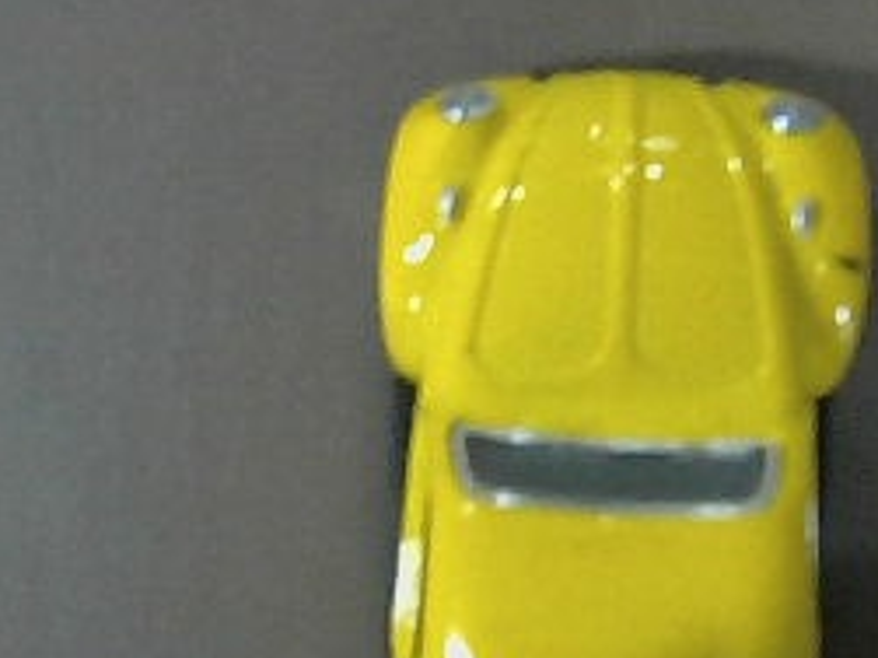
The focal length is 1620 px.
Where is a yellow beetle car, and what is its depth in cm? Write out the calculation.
Pixel: (627, 253)
Edges: (397, 568), (813, 576)
Apparent span = √((813 - 397)² + (576 - 568)²) = 416 px
Actual span ≈ 4.1 cm
Distance from the camera = focal length × actual span / apparent span = 1620 × 4.1 / 416 = 16.0 cm
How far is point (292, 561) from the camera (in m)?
0.19
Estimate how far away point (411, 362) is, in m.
0.16
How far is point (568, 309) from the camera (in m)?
0.15
